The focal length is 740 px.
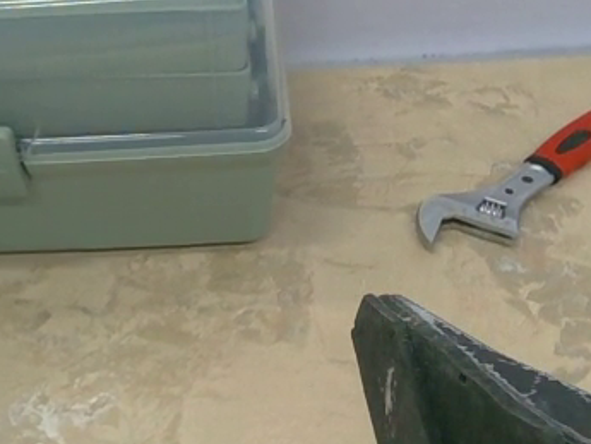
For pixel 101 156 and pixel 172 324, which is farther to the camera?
pixel 172 324

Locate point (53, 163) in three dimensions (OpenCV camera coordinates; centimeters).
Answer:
(-15.1, -3.6, 44.2)

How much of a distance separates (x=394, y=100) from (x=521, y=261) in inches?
7.59

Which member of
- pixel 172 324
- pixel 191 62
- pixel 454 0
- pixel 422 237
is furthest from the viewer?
pixel 454 0

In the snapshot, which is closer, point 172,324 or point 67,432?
point 67,432

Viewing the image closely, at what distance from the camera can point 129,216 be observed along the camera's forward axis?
497 millimetres

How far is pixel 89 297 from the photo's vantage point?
50.5cm

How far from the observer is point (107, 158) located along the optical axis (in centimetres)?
44.2

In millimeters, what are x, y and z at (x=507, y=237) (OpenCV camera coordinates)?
(148, 10, 552)

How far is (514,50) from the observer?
2.356 ft

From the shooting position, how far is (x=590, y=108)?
0.660 metres

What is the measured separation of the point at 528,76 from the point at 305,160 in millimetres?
230

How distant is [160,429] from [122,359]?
0.184 feet

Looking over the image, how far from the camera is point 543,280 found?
1.749 feet

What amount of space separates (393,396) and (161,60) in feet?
1.063

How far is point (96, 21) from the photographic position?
396mm

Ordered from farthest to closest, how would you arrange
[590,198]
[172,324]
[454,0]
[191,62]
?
[454,0]
[590,198]
[172,324]
[191,62]

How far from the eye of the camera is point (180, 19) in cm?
40.1

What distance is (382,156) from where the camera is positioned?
61.3 cm

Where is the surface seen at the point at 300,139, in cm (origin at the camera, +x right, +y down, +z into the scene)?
(0.2, -6.9, 62.4)

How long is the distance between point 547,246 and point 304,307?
18.2 cm

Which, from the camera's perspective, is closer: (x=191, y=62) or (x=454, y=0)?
(x=191, y=62)

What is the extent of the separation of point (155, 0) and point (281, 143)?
0.389 ft
